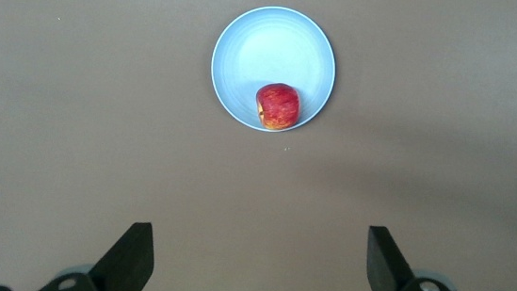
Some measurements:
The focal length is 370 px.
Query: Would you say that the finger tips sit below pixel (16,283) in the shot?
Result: no
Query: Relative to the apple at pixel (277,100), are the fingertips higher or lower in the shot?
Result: lower
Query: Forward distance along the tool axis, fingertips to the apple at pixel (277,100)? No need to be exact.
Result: around 39 cm
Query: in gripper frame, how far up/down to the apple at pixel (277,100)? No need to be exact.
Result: 4 cm up
